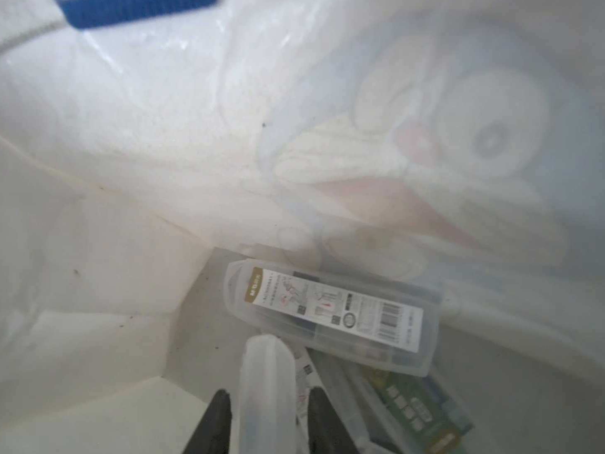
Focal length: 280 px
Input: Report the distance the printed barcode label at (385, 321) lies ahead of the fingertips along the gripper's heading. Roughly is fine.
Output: 7 centimetres
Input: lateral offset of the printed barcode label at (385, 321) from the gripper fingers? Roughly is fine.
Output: Right 7 centimetres
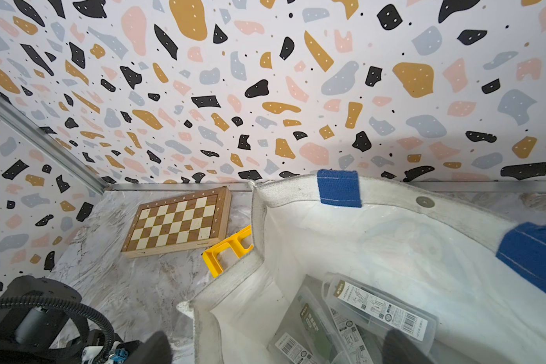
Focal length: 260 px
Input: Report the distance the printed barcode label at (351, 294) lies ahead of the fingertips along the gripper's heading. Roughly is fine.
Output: 19 centimetres
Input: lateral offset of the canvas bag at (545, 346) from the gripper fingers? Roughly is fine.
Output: Right 19 centimetres
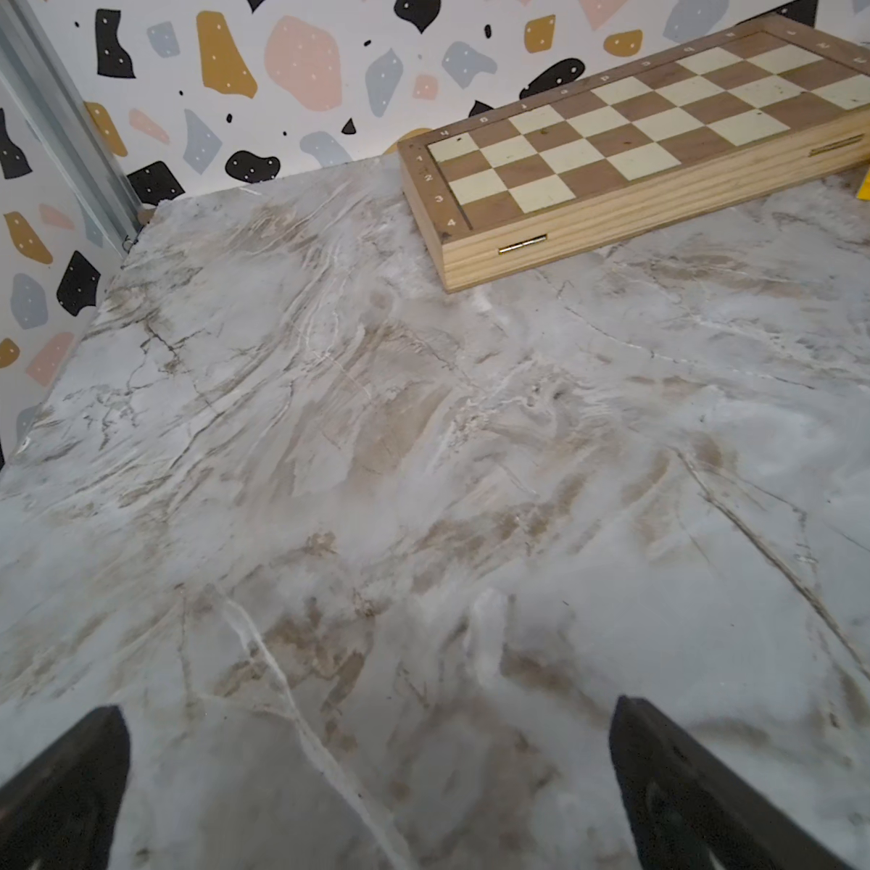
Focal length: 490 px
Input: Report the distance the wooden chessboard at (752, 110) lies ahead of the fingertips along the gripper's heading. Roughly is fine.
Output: 23 centimetres
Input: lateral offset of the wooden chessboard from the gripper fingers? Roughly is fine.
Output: Right 19 centimetres
